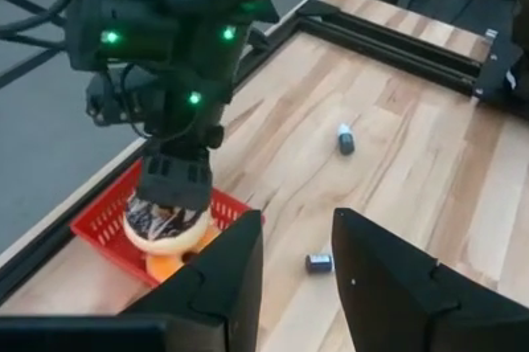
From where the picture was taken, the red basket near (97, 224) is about 43 centimetres away.
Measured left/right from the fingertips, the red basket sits 18 centimetres to the left.
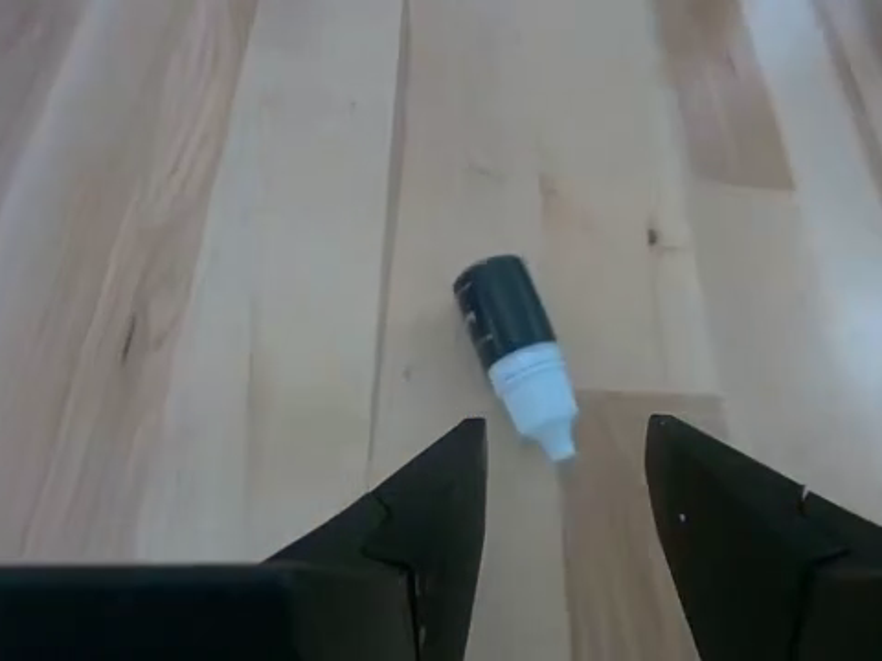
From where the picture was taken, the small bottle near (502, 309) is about 14 centimetres away.
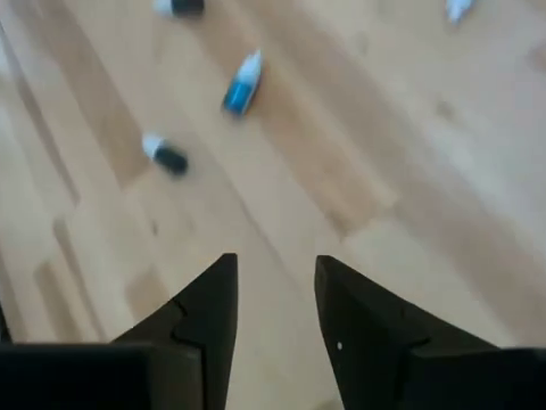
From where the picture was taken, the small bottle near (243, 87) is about 28 centimetres away.
